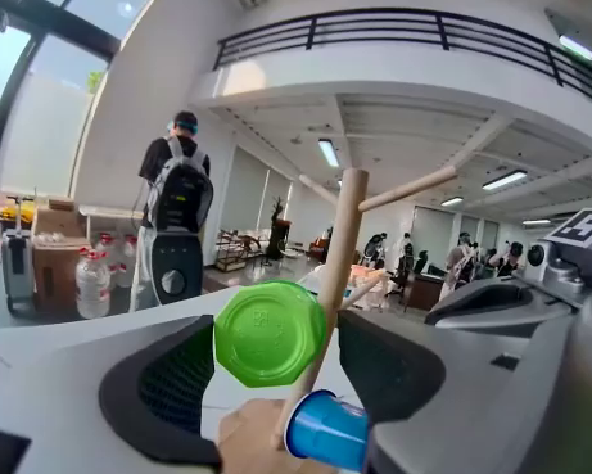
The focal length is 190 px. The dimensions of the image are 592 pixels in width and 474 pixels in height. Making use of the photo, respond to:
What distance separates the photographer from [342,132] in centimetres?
261.1

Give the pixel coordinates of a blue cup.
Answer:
[329, 429]

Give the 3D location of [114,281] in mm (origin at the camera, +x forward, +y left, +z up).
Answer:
(1471, 1801, -506)

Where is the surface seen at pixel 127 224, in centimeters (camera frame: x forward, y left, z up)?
(160.2, 175.5, 9.9)

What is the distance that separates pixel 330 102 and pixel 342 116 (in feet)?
1.305

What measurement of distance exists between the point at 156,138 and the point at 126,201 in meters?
0.889

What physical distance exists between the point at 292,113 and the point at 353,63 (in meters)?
1.442

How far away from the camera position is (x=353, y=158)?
4.086 m

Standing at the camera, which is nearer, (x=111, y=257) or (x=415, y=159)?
(x=111, y=257)

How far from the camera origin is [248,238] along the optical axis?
14.493ft

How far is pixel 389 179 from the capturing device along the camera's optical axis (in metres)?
4.900

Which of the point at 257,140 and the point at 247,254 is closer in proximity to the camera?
the point at 257,140

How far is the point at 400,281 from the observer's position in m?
4.257

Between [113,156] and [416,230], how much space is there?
6727mm

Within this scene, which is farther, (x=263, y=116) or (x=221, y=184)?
(x=221, y=184)

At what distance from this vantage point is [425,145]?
9.093ft

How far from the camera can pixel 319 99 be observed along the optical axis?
216.5 cm

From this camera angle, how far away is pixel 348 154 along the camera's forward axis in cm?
345.6
